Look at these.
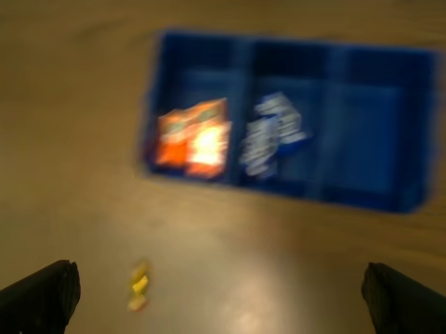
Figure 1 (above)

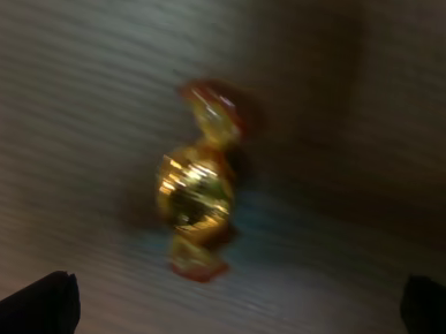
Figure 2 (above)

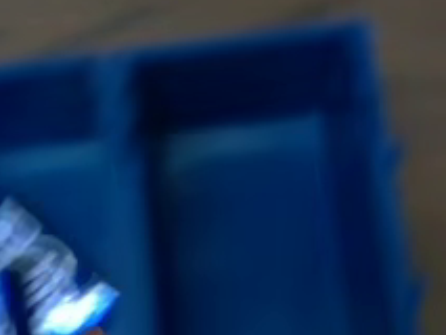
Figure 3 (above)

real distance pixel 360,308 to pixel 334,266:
1.3 inches
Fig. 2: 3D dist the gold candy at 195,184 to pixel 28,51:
2.3 inches
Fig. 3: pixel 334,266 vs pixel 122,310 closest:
pixel 122,310
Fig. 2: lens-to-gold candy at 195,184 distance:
3.9 inches
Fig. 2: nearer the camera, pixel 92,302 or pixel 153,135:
pixel 153,135
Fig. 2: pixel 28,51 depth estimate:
4.1 inches
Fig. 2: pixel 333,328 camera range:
4.7 inches
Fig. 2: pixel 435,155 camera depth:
3.9 inches
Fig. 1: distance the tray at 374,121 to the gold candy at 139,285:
14.1 inches
